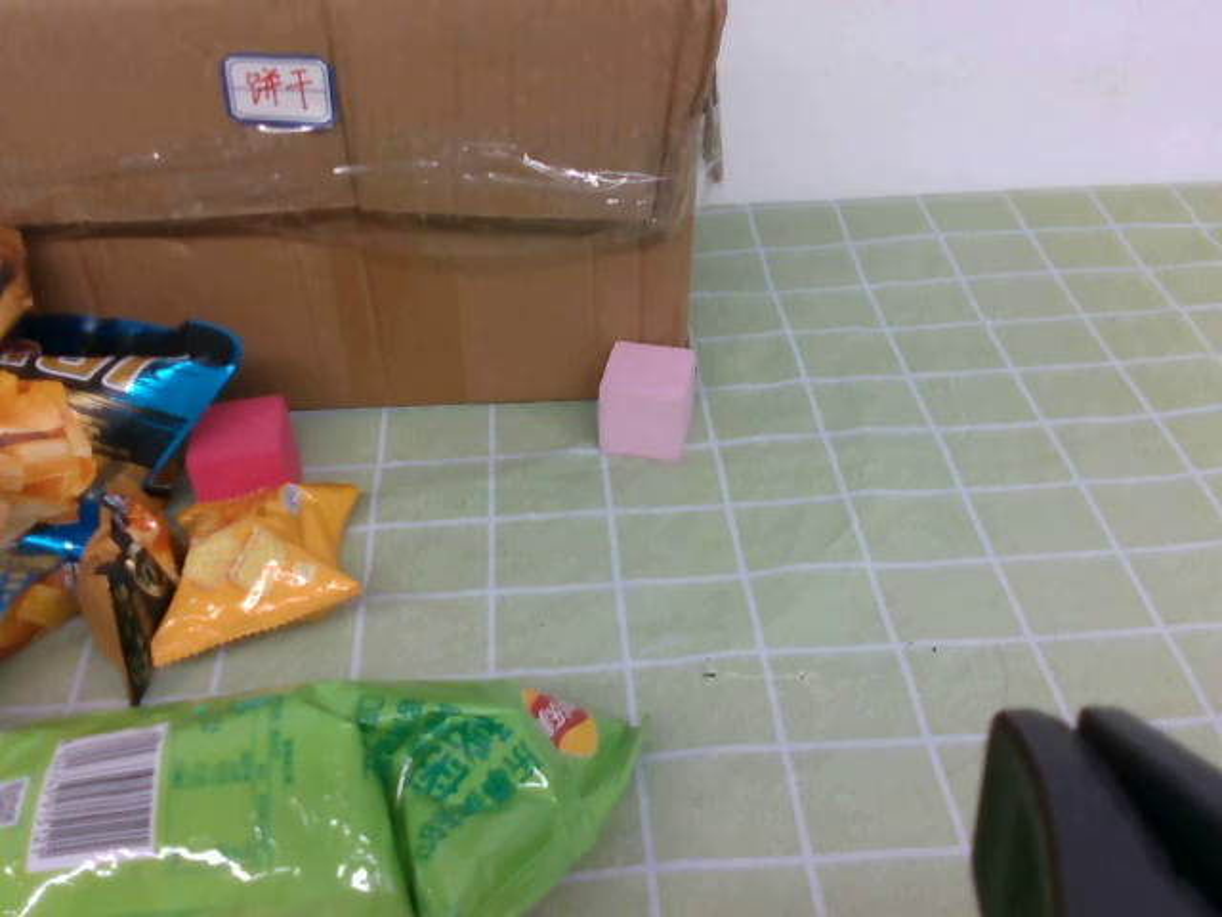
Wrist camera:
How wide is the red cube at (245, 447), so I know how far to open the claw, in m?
0.044 m.

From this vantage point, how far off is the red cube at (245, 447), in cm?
46.6 cm.

